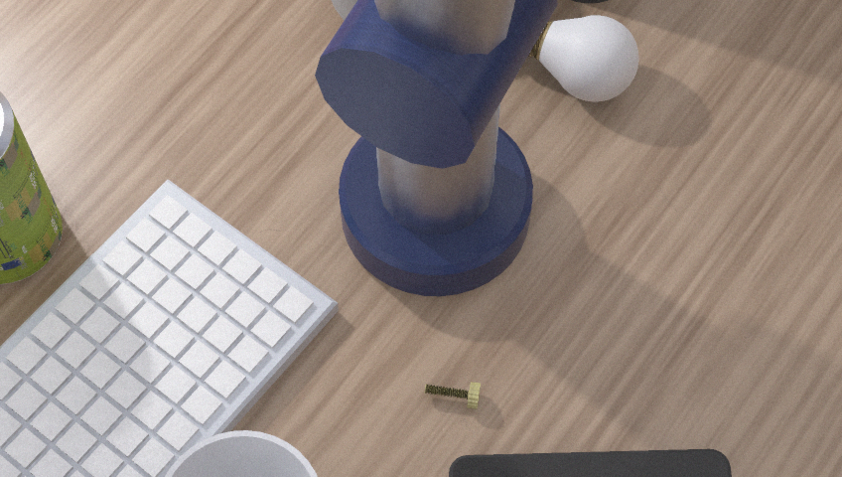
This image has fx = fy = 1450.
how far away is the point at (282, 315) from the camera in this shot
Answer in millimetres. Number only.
810
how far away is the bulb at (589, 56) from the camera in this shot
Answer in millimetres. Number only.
851
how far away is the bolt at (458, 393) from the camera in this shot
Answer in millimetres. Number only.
794
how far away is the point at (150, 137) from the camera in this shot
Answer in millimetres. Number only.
881
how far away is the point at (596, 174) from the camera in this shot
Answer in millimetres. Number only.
868
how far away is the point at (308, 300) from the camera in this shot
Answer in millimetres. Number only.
811
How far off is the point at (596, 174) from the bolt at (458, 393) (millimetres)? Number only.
167
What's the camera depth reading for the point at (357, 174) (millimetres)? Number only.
828
